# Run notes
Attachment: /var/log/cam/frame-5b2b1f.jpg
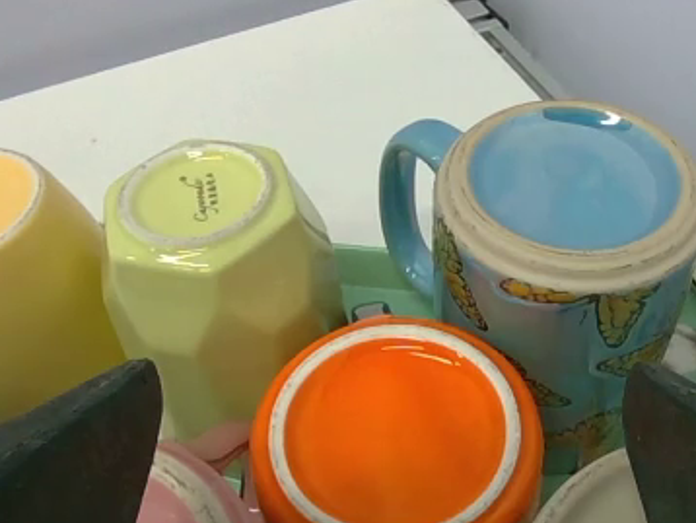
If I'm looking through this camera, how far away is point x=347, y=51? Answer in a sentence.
Looking through the camera, point x=347, y=51 is about 493mm away.
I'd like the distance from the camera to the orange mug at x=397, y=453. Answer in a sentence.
Measured from the camera, the orange mug at x=397, y=453 is 203mm away.
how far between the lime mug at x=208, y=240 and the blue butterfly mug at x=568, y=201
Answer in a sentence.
The segment joining the lime mug at x=208, y=240 and the blue butterfly mug at x=568, y=201 has a length of 107mm.
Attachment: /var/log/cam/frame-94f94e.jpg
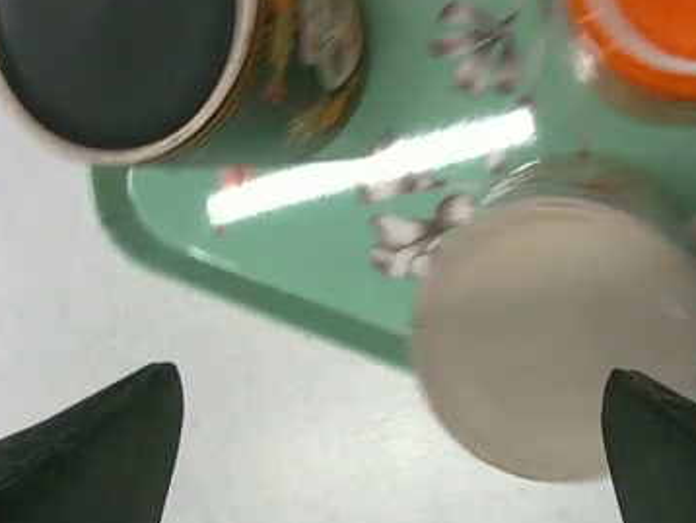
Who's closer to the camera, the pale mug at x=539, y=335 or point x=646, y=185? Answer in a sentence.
Of the pale mug at x=539, y=335 and point x=646, y=185, nearest the camera position is the pale mug at x=539, y=335.
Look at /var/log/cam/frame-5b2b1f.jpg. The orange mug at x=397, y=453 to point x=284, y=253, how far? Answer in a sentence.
The 3D distance between the orange mug at x=397, y=453 and point x=284, y=253 comes to 84mm.
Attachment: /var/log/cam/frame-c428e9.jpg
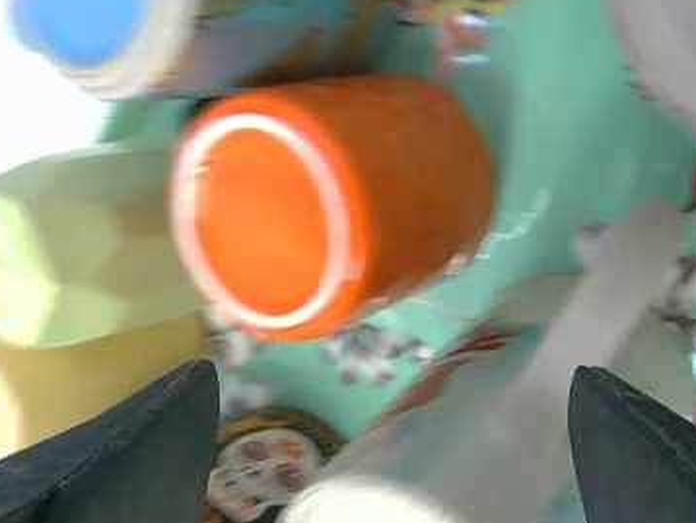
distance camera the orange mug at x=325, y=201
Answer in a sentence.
The camera's distance to the orange mug at x=325, y=201 comes out to 229mm.
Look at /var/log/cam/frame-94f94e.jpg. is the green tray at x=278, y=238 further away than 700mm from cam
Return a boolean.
False
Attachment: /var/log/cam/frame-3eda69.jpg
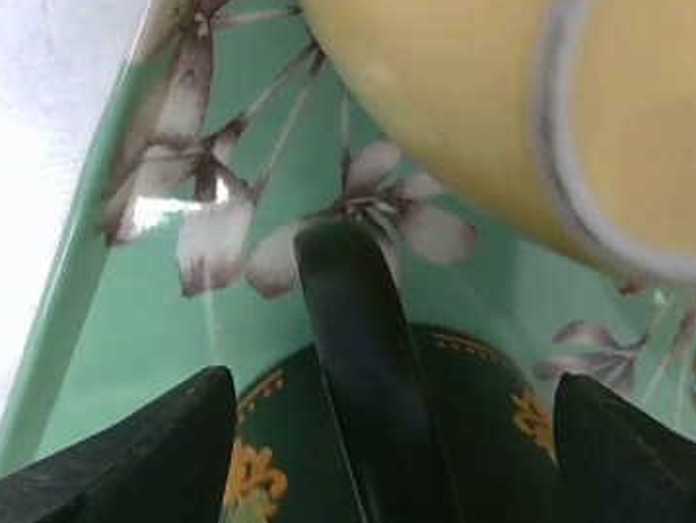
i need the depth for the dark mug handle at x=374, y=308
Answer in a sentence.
The dark mug handle at x=374, y=308 sits 124mm from the camera.
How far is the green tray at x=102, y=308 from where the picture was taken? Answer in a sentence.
The camera sees the green tray at x=102, y=308 at a depth of 192mm.
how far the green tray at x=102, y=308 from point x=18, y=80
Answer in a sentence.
The green tray at x=102, y=308 and point x=18, y=80 are 57mm apart.
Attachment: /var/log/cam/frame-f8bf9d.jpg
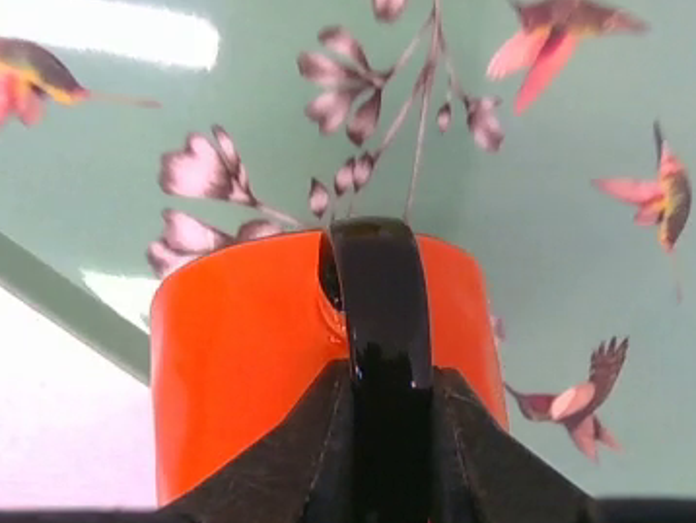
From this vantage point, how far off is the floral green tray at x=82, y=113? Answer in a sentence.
The floral green tray at x=82, y=113 has a depth from the camera of 295mm.
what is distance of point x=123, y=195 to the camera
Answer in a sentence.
The camera is separated from point x=123, y=195 by 303mm.
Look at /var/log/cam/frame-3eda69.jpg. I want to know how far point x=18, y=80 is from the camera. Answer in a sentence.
Point x=18, y=80 lies at roughly 166mm from the camera.
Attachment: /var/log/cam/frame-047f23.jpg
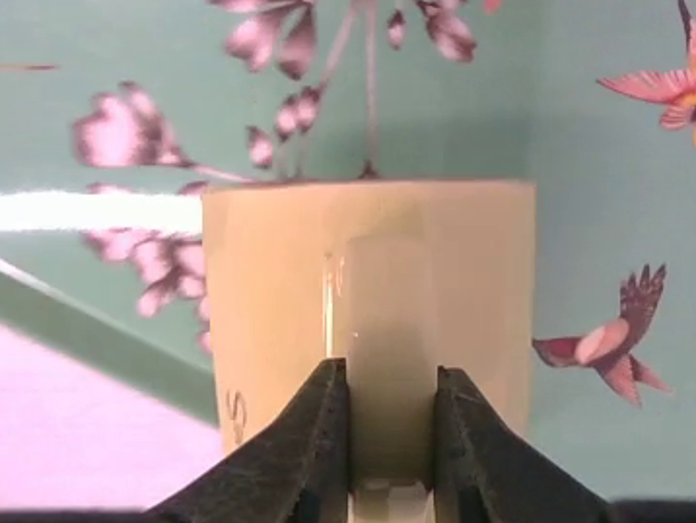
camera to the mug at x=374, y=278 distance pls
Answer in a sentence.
The camera's distance to the mug at x=374, y=278 comes out to 138mm.
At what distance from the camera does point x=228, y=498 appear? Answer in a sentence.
Point x=228, y=498 sits 82mm from the camera.
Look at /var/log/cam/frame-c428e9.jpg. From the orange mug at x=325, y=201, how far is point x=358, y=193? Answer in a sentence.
The estimated distance from point x=358, y=193 to the orange mug at x=325, y=201 is 11mm.
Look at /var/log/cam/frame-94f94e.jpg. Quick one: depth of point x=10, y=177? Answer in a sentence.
The camera sees point x=10, y=177 at a depth of 406mm.
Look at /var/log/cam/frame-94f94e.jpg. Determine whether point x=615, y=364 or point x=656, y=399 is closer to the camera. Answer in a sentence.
Looking at point x=615, y=364 and point x=656, y=399, the camera sits closer to point x=656, y=399.
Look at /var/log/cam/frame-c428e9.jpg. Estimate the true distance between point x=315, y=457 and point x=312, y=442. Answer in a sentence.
The real-world distance between point x=315, y=457 and point x=312, y=442 is approximately 9mm.
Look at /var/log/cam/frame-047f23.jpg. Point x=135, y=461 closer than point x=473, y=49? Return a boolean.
False
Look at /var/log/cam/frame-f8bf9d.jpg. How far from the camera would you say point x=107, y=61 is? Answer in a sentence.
In camera coordinates, point x=107, y=61 has a depth of 292mm.
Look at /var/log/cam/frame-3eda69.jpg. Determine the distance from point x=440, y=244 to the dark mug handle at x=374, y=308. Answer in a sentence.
Point x=440, y=244 and the dark mug handle at x=374, y=308 sit about 81mm from each other.
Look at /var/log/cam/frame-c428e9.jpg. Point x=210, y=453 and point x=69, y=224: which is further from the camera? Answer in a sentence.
Of point x=210, y=453 and point x=69, y=224, the more remote from the camera is point x=69, y=224.
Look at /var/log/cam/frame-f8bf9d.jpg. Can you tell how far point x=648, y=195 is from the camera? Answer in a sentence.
In camera coordinates, point x=648, y=195 has a depth of 334mm.
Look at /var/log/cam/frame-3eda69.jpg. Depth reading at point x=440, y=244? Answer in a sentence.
The range from the camera to point x=440, y=244 is 201mm.
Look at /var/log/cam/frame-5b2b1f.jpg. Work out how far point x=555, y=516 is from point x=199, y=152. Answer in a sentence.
Taking depth into account, point x=555, y=516 and point x=199, y=152 are 166mm apart.
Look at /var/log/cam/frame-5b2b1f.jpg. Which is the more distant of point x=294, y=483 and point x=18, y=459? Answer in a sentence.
Of point x=294, y=483 and point x=18, y=459, the camera is farther from point x=294, y=483.
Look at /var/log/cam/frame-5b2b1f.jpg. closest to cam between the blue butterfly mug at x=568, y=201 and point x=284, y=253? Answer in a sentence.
Of point x=284, y=253 and the blue butterfly mug at x=568, y=201, the one nearer the lens is the blue butterfly mug at x=568, y=201.
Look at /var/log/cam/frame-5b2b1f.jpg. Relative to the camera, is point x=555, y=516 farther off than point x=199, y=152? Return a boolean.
False
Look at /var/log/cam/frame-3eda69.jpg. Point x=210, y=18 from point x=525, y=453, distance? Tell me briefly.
Straight-line distance, point x=210, y=18 to point x=525, y=453: 118mm.
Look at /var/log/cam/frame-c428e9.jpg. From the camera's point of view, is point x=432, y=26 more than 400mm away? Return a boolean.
False
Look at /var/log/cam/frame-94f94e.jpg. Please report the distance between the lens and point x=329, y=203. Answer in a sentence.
The camera depth at point x=329, y=203 is 349mm.
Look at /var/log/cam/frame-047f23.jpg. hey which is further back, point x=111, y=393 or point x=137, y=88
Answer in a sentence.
Between point x=137, y=88 and point x=111, y=393, the one that lies farther from the camera is point x=111, y=393.
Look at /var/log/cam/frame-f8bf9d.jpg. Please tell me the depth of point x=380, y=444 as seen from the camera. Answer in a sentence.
Point x=380, y=444 has a depth from the camera of 129mm.
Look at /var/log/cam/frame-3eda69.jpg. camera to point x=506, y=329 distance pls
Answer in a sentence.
From the lens, point x=506, y=329 is about 220mm away.
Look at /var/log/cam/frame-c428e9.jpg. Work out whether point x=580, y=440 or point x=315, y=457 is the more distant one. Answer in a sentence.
For point x=580, y=440 versus point x=315, y=457, the deeper object is point x=315, y=457.
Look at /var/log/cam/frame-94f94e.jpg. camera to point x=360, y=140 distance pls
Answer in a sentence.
Point x=360, y=140 has a depth from the camera of 341mm.
